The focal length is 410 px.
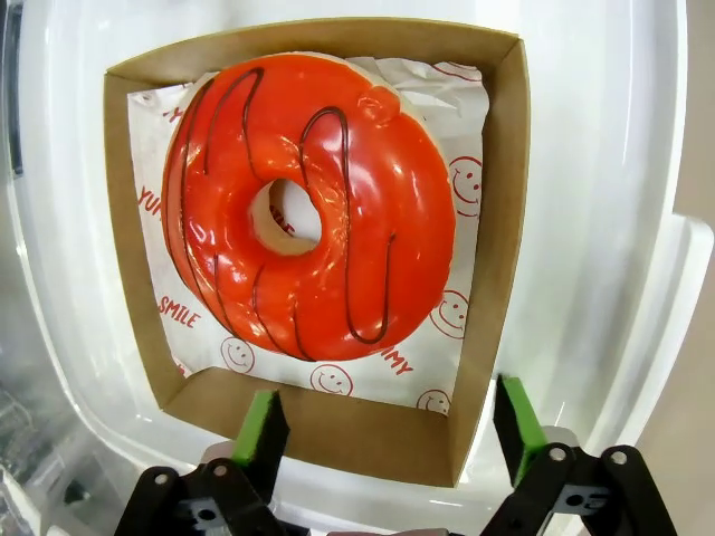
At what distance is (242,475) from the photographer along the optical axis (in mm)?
90

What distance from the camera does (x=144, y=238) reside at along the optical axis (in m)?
0.143

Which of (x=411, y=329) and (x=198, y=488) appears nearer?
(x=198, y=488)

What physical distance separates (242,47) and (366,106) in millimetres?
44

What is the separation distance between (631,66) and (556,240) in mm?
61

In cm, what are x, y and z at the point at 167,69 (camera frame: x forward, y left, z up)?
(11.1, 6.2, 6.7)

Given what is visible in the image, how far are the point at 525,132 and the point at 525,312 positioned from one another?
0.068 m

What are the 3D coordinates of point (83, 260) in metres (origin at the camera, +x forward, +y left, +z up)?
(0.190, 0.152, 0.007)

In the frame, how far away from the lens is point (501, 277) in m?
0.101

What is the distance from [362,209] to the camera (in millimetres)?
95

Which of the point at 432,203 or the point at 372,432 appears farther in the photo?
the point at 372,432

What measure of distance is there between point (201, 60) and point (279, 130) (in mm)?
45

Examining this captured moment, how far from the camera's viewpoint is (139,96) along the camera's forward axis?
0.387 ft

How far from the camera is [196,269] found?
0.115m

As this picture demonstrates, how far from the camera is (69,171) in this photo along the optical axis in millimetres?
170

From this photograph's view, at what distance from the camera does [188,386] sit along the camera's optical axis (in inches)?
6.62

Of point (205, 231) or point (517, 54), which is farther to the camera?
point (205, 231)
